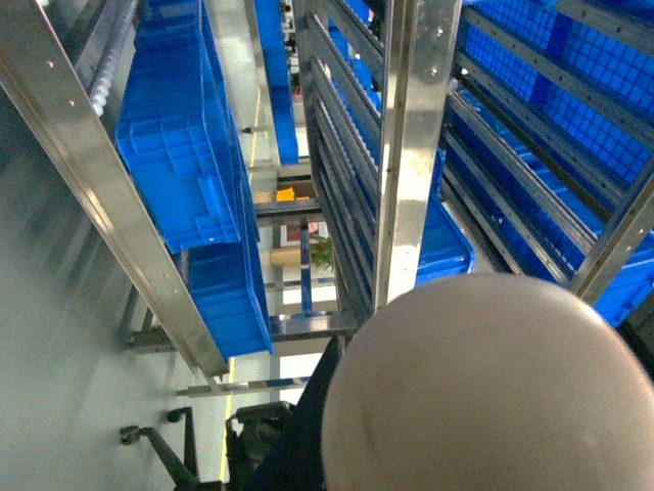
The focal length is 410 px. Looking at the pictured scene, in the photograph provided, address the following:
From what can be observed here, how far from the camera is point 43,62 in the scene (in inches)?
23.92

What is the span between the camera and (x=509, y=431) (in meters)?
0.082

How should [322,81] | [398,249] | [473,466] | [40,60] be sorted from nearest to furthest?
[473,466], [40,60], [398,249], [322,81]

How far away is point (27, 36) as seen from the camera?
0.568 m

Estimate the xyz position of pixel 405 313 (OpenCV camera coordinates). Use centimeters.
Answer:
(1.8, 1.5, 10.6)

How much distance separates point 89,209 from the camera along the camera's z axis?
2.484 feet

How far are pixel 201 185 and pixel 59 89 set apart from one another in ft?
0.904

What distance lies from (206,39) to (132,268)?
2.394 feet

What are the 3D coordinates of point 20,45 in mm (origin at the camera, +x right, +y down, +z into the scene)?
(-441, -295, 578)

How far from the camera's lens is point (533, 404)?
0.084 m

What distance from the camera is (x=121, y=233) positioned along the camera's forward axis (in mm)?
807

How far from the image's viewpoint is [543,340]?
3.60 inches

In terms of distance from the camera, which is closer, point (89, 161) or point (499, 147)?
point (89, 161)

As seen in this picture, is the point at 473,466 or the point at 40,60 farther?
the point at 40,60

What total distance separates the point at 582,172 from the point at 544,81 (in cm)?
29.2

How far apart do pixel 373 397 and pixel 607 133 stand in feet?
3.558

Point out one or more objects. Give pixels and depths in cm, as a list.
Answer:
- tray (441,243): 105.8 cm

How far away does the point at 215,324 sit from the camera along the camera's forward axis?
3.929ft
